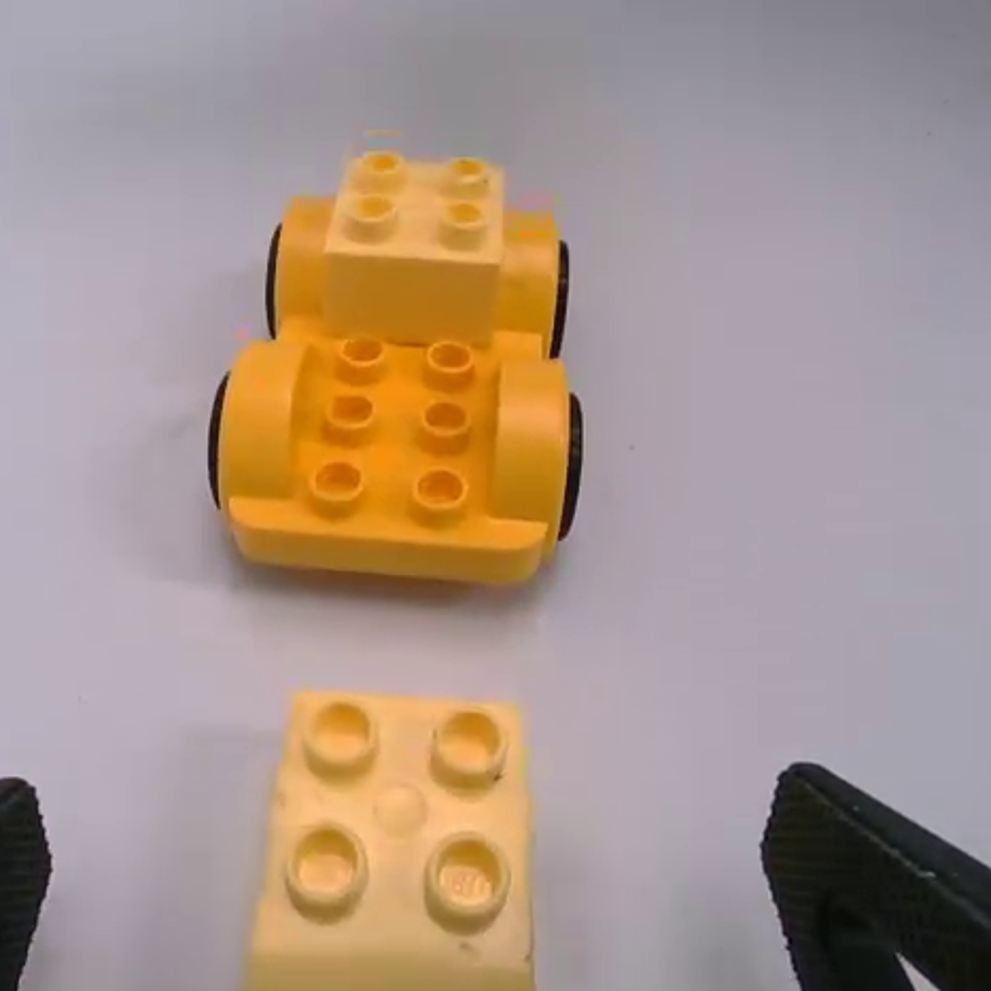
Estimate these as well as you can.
The gripper-frame move from the fingertips to the yellow Lego block at (395, 890) is 1 millimetre left, 8 millimetres down and 3 millimetres back.
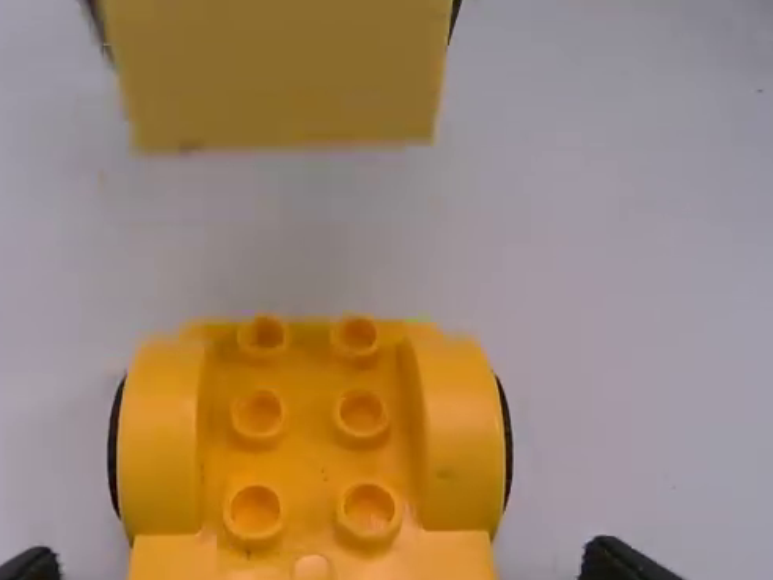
The gripper-frame move from the fingertips to the yellow block at (236, 57) is 8 millimetres left, 72 millimetres up and 8 millimetres back.
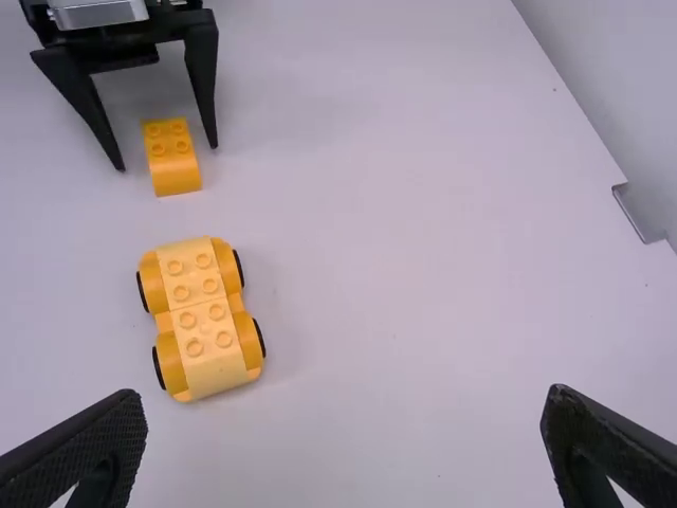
The gripper-frame move from the fingertips to the block at (172, 161) is 116 millimetres left, 9 millimetres up and 213 millimetres forward.
